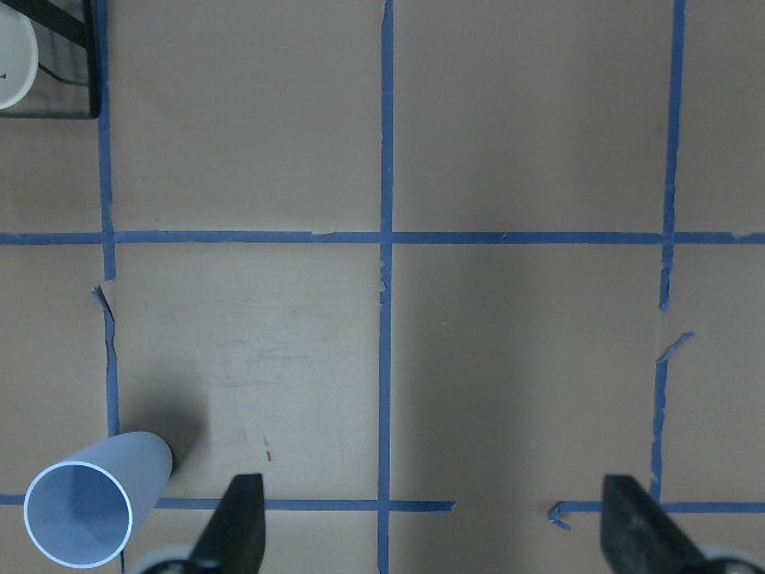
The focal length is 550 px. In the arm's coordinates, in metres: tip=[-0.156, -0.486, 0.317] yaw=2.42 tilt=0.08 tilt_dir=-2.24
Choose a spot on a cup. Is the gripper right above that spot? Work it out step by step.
Cup: pixel (89, 501)
Spot straight below the gripper: (405, 342)
Offset right in the picture ≈ -0.261 m
Offset up in the picture ≈ -0.119 m
Picture right, in the arm's axes = (cos(yaw), sin(yaw)) = (cos(2.42), sin(2.42)) = (-0.751, 0.661)
Picture up, in the arm's axes = (-sin(yaw), cos(yaw)) = (-0.661, -0.751)
Move = offset right * picture right + offset up * picture up = -0.261 * (-0.751, 0.661) + (-0.119) * (-0.661, -0.751) = (0.275, -0.083) m
Goal = tip + move = (-0.156, -0.486) + (0.275, -0.083) = (0.119, -0.569) m
Distance to move = sqrt(0.275^2 + (-0.083)^2) = 0.287 m
Lined up (within 0.02 m)? 0.287 >= 0.02, so no
